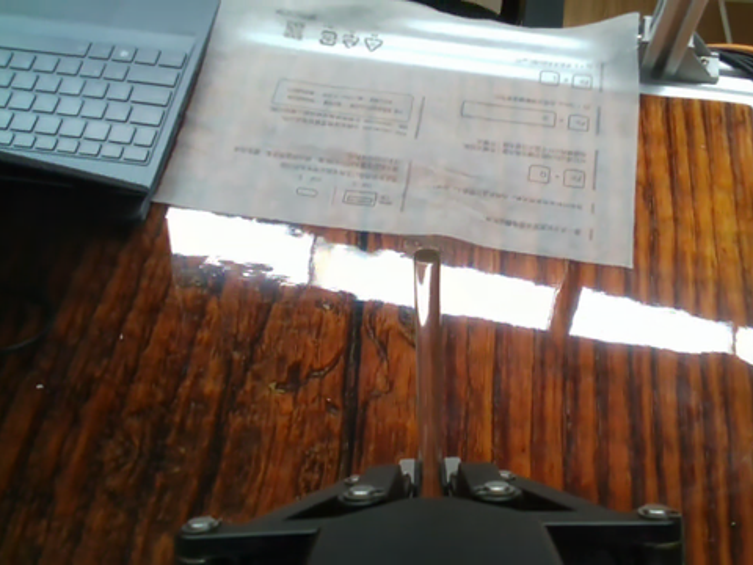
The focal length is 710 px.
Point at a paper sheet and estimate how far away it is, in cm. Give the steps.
Location: (394, 118)
Edge pixels: (187, 113), (635, 140)
Size in the image = √((635 − 187)² + (140 − 113)²) = 449 px
True size ≈ 34.4 cm
Depth = focal length × true size ÷ size in the image = 710 × 34.4 ÷ 449 = 54.4 cm
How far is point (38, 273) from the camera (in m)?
0.484
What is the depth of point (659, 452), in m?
0.433
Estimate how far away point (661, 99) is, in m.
0.562
